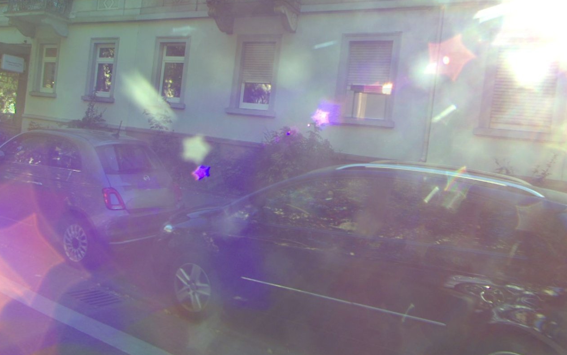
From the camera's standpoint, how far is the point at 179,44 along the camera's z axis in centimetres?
1258

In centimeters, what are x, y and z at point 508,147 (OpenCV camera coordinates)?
(423, -57, 876)

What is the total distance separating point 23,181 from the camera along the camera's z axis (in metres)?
5.32

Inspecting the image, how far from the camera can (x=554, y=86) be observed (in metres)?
8.56

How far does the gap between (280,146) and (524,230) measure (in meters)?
6.73

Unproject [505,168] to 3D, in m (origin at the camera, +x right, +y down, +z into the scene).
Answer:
(4.12, -0.18, 8.66)

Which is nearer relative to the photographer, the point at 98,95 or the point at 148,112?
the point at 148,112

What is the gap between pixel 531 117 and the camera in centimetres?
872

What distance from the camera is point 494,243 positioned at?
3169mm

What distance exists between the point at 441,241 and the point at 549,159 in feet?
20.9

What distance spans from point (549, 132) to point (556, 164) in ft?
2.07

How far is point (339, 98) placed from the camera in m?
10.3

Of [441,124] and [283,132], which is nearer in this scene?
[441,124]

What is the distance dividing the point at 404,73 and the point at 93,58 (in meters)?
10.0

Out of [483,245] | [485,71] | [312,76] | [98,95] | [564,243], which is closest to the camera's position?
[564,243]

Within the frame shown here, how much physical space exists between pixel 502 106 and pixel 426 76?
5.08 feet

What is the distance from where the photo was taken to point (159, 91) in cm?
1295

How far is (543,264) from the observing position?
10.1 feet

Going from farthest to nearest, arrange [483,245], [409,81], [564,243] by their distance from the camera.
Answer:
1. [409,81]
2. [483,245]
3. [564,243]

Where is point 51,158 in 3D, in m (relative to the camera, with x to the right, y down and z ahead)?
(-2.91, -0.23, 5.30)

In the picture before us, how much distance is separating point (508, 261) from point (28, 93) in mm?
16875

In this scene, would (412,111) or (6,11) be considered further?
(6,11)

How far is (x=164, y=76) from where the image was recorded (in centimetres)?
1298
